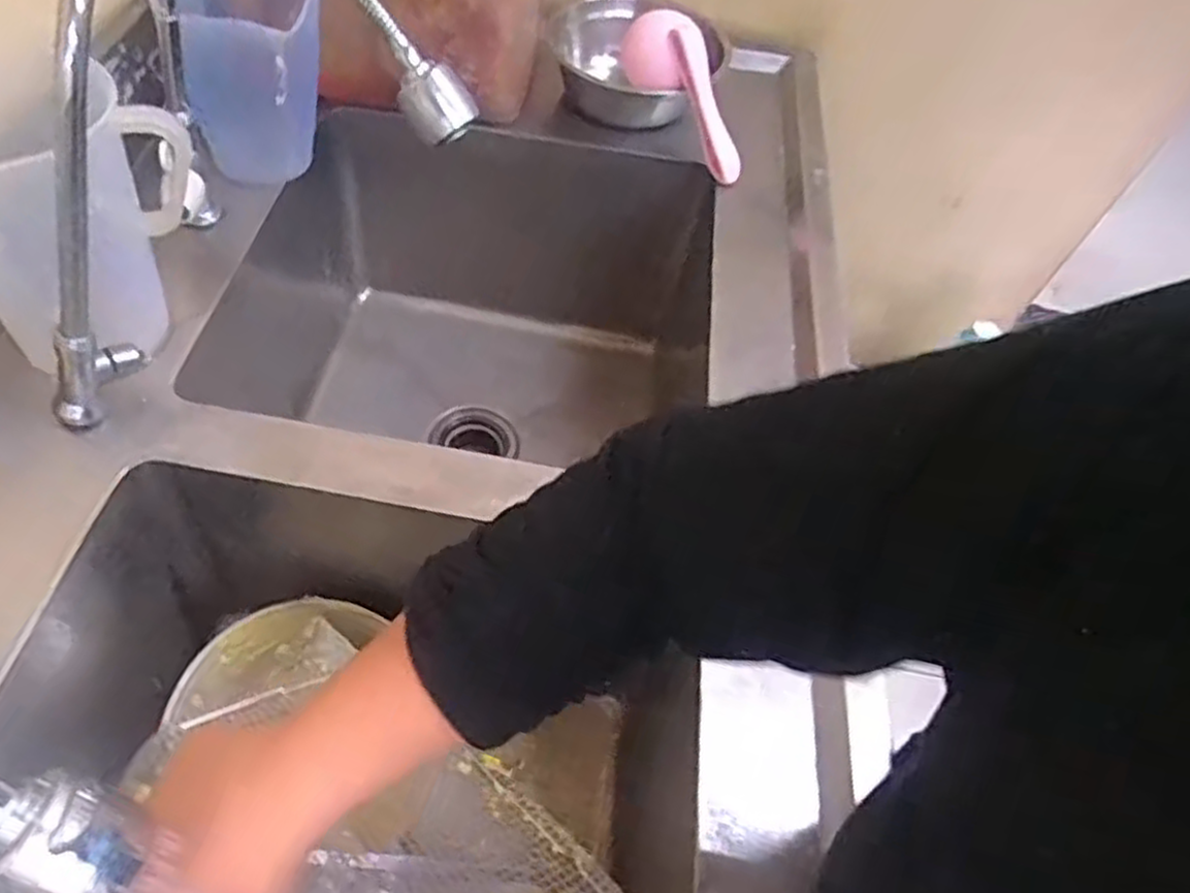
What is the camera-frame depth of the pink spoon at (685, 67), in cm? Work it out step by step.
Edges: (666, 8), (719, 185)
Actual span parallel to the image plane ≈ 20.3 cm
Span in the image = √((719 − 666)² + (185 − 8)²) = 185 px
Focal length ≈ 780 px
Distance from the camera = focal length × actual span ÷ span in the image = 780 × 20.3 ÷ 185 = 85.6 cm
